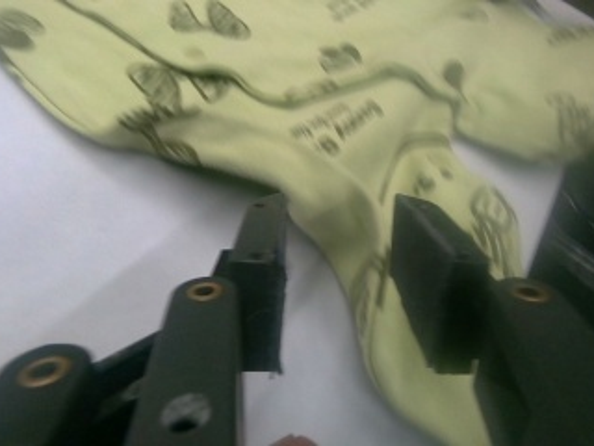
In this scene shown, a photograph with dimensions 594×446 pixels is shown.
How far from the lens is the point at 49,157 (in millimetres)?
143

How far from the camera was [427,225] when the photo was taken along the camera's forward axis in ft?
0.291

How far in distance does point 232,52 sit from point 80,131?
0.080m

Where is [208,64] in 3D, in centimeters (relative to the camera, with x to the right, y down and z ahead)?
(-3.9, -7.1, 18.0)

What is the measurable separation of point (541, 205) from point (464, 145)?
0.046 meters

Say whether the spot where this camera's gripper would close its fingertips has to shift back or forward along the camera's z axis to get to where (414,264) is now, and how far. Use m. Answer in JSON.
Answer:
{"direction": "back", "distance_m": 0.023}

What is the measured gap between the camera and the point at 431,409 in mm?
108

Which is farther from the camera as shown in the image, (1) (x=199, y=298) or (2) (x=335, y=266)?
(2) (x=335, y=266)

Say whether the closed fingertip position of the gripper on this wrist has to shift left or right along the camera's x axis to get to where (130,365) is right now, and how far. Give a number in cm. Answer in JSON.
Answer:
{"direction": "left", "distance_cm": 3.8}

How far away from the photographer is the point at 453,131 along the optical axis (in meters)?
0.210

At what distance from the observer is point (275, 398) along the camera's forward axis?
4.70 inches

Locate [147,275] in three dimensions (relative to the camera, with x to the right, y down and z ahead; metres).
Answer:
(-0.048, 0.017, 0.129)

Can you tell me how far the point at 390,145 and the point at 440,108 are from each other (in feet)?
0.183

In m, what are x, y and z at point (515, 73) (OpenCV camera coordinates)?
(0.125, -0.086, 0.229)

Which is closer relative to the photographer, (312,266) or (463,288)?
(463,288)

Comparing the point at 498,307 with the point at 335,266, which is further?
the point at 335,266

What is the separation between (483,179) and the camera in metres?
0.194

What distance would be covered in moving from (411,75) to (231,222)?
13.5 centimetres

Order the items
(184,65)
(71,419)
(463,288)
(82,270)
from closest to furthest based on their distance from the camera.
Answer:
(71,419)
(463,288)
(82,270)
(184,65)

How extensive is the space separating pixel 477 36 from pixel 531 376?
0.823 ft

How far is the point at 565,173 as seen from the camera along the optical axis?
21.3cm

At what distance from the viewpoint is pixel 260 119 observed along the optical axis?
0.555 ft

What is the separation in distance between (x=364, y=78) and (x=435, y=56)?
0.060 meters

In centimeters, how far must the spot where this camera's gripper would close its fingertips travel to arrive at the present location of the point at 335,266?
3.7

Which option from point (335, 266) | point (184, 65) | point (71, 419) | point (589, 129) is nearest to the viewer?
point (71, 419)

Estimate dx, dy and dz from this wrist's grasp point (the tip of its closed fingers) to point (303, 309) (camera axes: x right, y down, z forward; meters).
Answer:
(-0.008, 0.022, 0.023)

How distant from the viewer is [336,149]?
16.3cm
